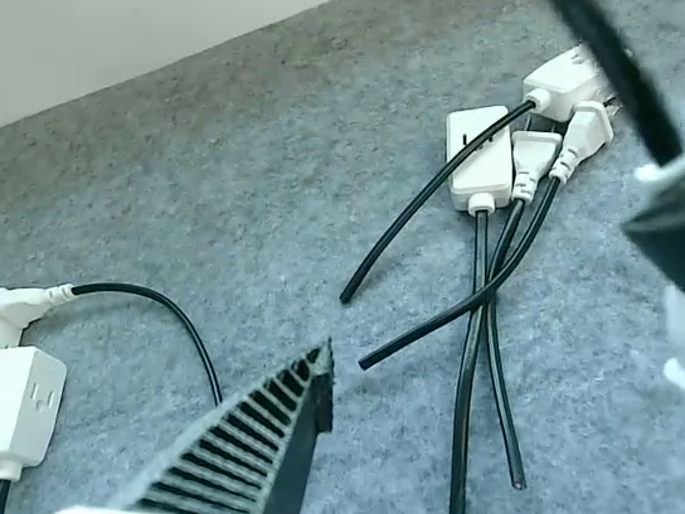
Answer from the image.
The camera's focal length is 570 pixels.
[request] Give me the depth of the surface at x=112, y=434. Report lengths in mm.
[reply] Close to 247 mm.
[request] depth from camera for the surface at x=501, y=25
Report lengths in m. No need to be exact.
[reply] It's 0.35 m away.
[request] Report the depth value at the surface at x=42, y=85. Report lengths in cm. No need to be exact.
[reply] The surface at x=42, y=85 sits about 45 cm away.
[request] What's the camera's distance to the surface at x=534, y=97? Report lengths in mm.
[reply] Looks like 266 mm.
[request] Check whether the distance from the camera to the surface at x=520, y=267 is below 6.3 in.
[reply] No
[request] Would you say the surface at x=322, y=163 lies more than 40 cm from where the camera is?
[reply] No
